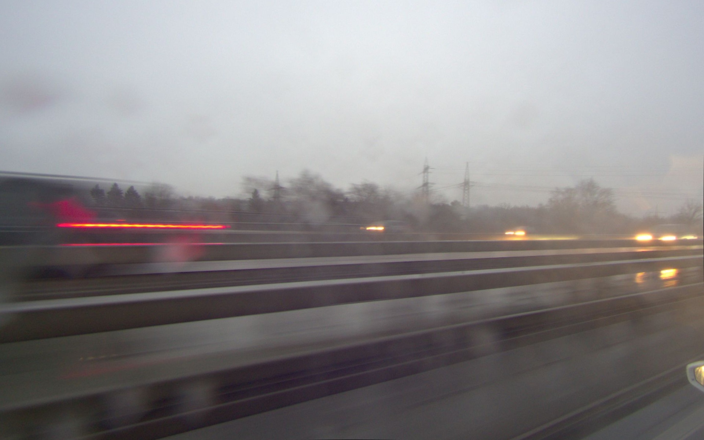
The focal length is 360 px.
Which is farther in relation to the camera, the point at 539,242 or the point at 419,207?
the point at 419,207

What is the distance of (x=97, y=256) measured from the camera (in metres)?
2.93

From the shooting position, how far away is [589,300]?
3827 mm

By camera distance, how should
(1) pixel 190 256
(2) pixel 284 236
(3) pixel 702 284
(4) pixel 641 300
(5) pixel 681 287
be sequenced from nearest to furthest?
(1) pixel 190 256 < (2) pixel 284 236 < (4) pixel 641 300 < (5) pixel 681 287 < (3) pixel 702 284

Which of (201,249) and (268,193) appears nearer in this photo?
(201,249)

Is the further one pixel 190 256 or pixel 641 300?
pixel 641 300

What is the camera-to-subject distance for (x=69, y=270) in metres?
2.92

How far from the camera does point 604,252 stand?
735cm

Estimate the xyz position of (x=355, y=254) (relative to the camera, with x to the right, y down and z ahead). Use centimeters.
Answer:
(1, 36, 422)

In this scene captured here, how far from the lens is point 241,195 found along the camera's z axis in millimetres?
5782

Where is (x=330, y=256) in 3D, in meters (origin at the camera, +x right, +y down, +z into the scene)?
(-0.27, 0.37, 4.10)

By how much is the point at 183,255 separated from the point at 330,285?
72.0 inches

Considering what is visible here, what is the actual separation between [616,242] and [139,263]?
27.5 feet

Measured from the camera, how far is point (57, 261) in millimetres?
2821

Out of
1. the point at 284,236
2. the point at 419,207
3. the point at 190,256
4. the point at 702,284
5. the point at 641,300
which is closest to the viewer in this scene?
the point at 190,256

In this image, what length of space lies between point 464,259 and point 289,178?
125ft

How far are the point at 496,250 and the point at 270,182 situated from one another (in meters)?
39.4

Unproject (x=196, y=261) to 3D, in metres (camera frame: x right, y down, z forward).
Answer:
(-1.48, 0.35, 3.39)

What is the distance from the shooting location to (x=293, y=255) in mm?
3829

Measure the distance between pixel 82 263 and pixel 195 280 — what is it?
985 millimetres

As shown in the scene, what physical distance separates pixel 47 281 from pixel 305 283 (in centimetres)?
227

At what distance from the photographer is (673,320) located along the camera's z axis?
5.33 metres

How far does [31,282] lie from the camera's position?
3082 millimetres
